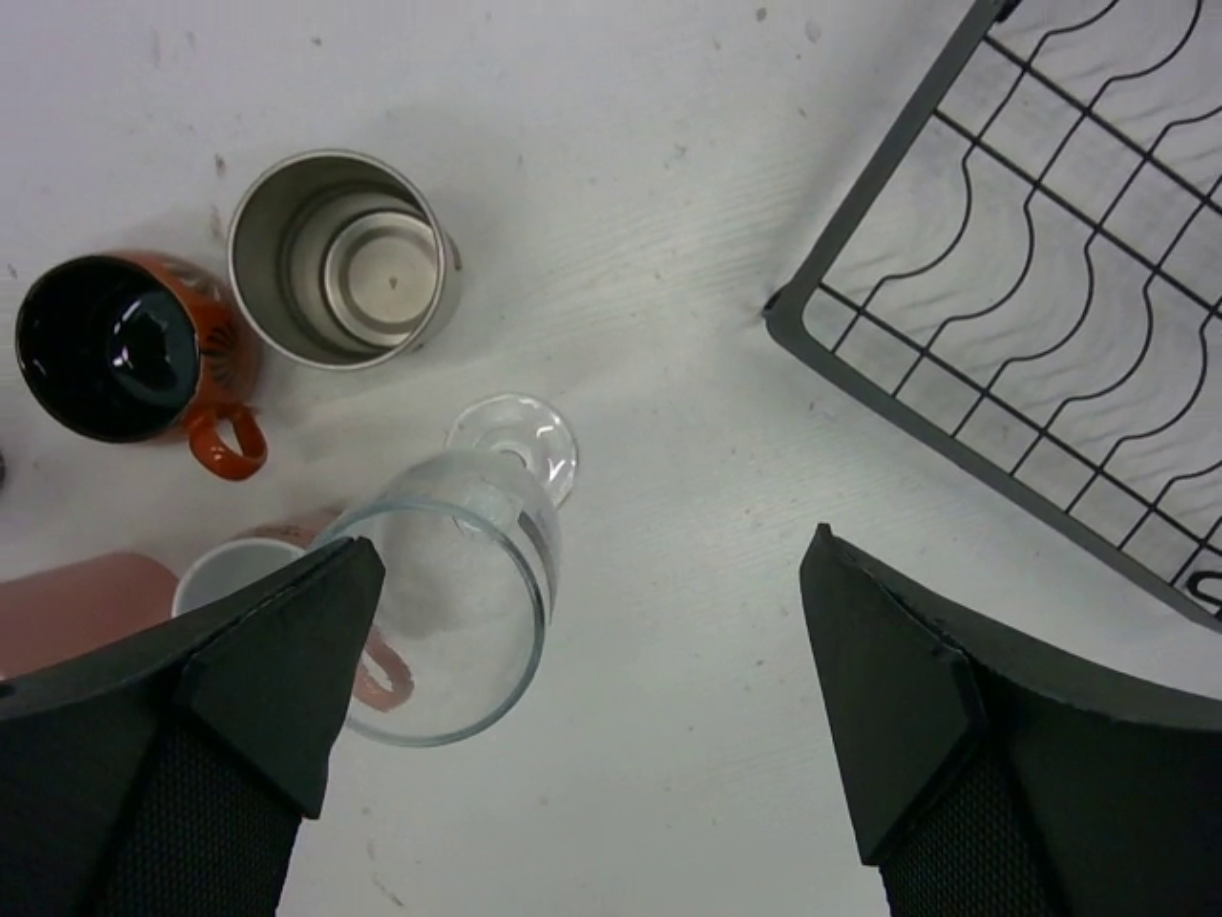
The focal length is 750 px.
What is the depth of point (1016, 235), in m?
0.337
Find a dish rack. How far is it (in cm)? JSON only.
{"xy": [1007, 287], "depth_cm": 34.0}
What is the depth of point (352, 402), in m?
0.353
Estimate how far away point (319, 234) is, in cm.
31.8
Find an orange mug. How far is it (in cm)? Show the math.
Pixel: (138, 352)
Edges: (125, 442), (179, 261)
Size in pixels = √((179 − 125)² + (442 − 261)²) = 189 px
True size ≈ 7.6 cm
Distance from the camera = focal length × true size ÷ size in pixels = 750 × 7.6 ÷ 189 = 30.2 cm
